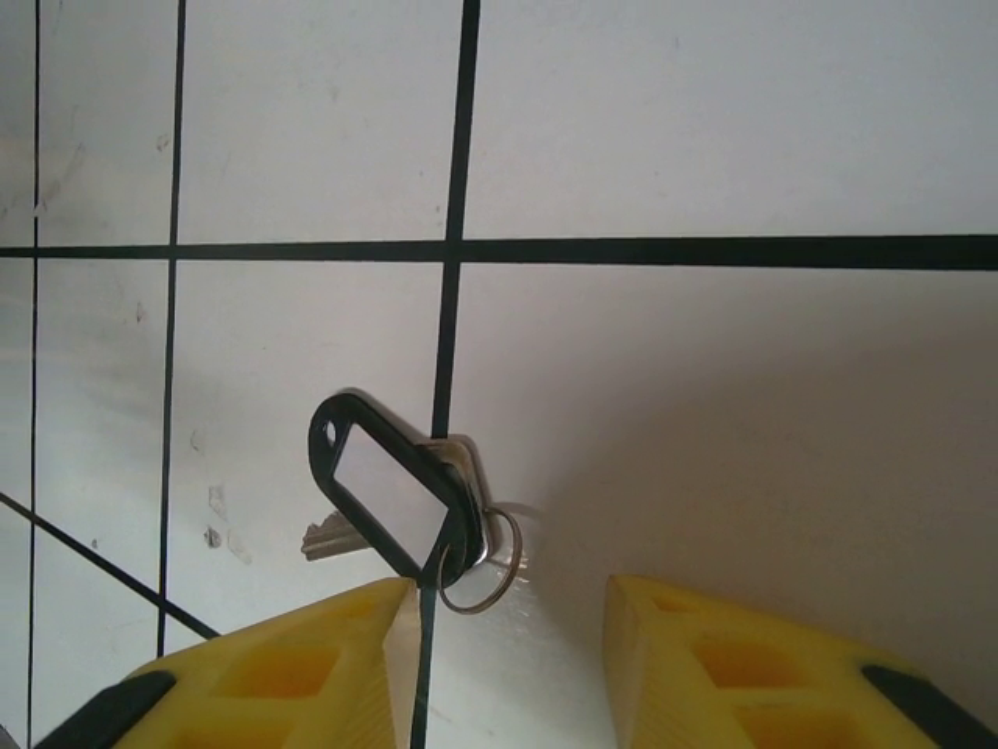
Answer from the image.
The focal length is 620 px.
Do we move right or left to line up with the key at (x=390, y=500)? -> left
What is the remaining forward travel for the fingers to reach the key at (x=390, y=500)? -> 2.8 cm
